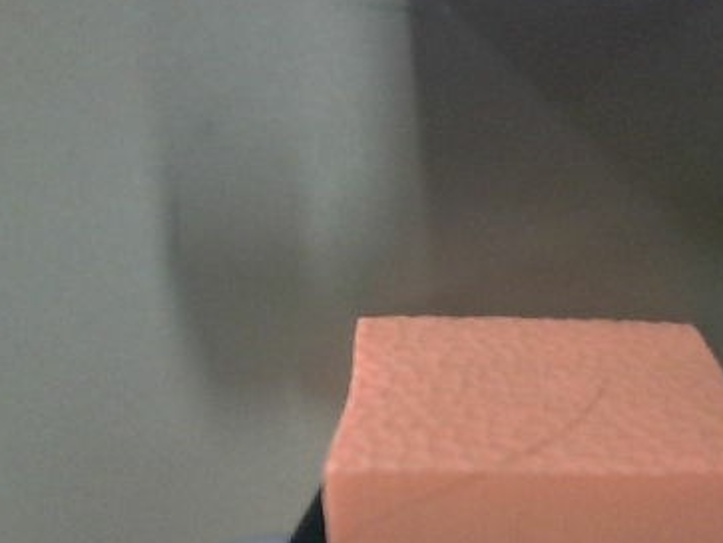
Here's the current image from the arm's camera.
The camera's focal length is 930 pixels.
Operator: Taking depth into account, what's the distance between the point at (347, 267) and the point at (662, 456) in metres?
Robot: 0.068 meters
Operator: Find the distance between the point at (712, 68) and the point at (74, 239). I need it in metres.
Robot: 0.112 meters
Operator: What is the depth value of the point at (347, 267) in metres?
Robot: 0.164 meters
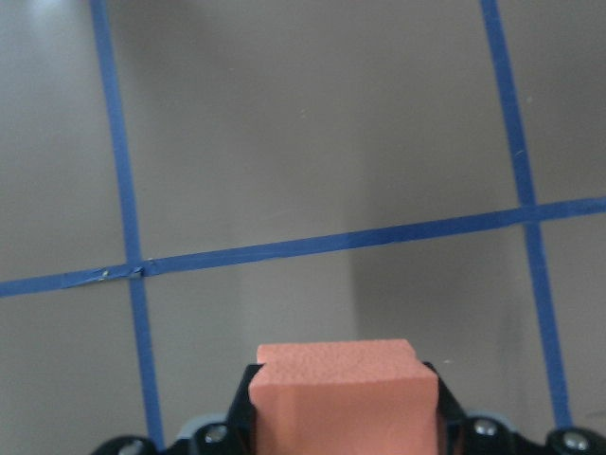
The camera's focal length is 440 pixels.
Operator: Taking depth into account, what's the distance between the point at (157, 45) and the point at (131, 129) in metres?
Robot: 0.056 meters
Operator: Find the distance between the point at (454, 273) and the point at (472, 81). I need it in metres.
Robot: 0.113 meters
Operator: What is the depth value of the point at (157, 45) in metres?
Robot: 0.280 meters
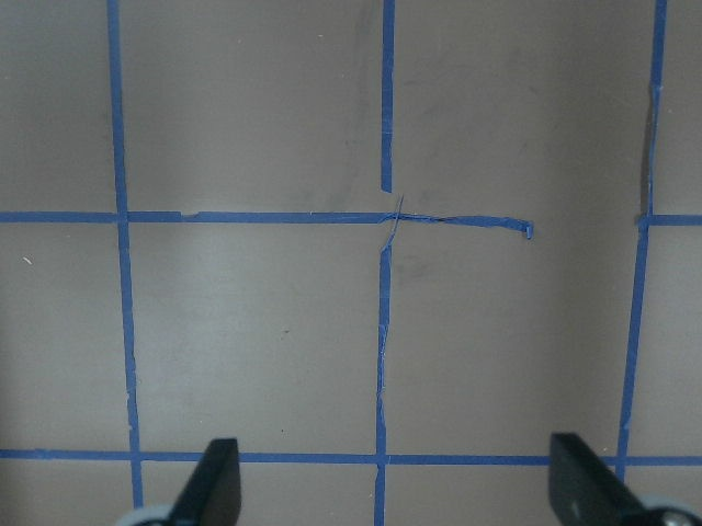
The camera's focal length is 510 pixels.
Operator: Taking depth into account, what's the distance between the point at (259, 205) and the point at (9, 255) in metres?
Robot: 0.240 meters
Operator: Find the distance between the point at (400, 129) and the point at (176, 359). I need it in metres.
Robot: 0.300 meters
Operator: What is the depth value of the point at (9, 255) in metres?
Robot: 0.472 meters
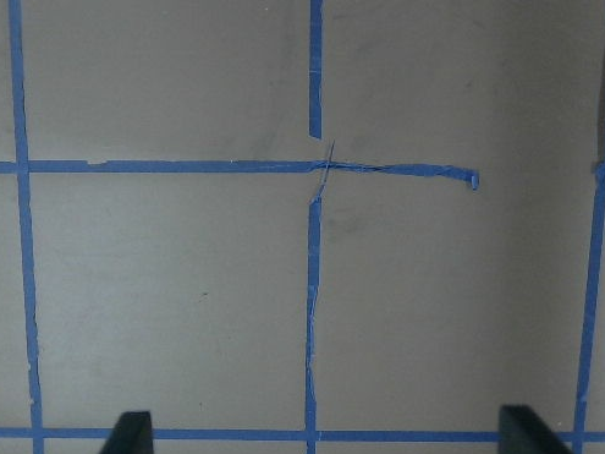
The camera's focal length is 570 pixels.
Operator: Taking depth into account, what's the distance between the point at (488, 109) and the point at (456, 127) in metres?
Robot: 0.029 meters
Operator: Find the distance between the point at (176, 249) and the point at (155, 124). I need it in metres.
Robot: 0.104 meters
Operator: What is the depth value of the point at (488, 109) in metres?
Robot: 0.461 meters
